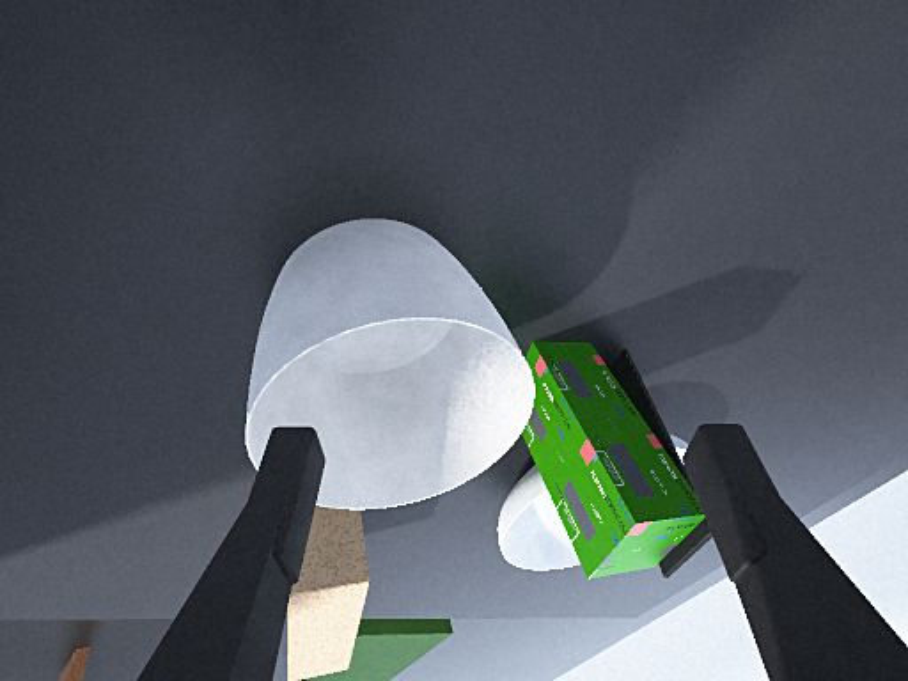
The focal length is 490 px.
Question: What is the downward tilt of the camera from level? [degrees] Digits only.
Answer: 46

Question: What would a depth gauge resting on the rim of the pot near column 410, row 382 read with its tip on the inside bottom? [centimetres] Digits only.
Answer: 9

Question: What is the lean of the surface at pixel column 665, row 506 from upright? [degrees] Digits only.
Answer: 0

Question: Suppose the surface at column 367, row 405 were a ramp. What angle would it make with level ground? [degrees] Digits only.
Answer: 81

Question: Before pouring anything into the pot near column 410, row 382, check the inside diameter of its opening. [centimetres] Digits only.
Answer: 13

